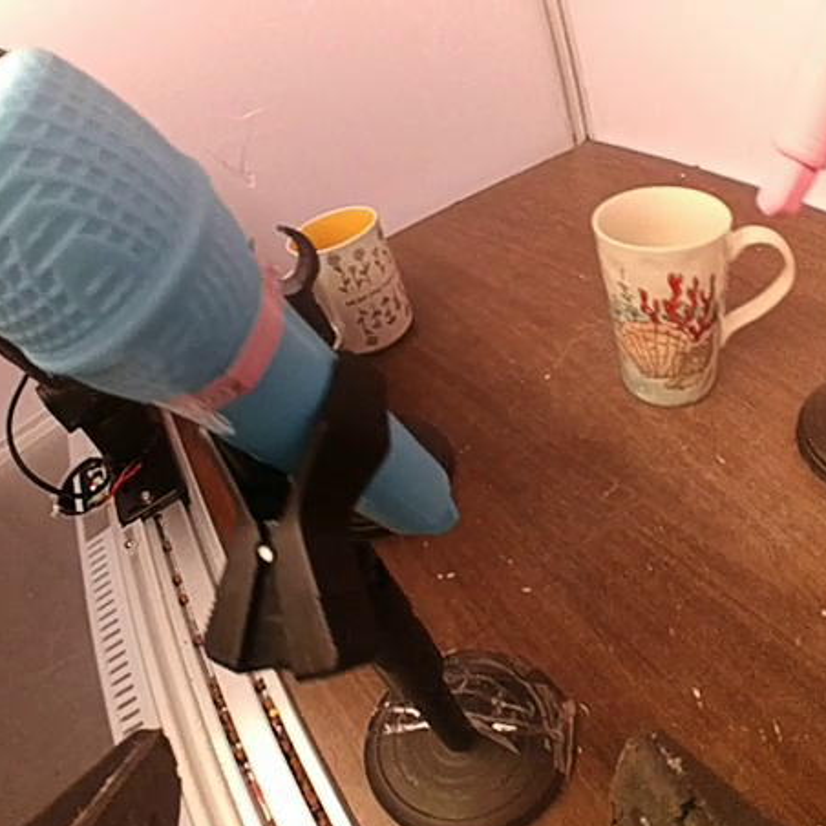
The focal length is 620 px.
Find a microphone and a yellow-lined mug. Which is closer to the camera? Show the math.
Microphone: at (42, 205), depth ≈ 6.9 cm
Yellow-lined mug: at (360, 293), depth ≈ 53.9 cm
Compare the depths: 6.9 < 53.9
Closer: microphone
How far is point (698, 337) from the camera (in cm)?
37.6
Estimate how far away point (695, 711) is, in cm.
27.2
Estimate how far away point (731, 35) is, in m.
0.540
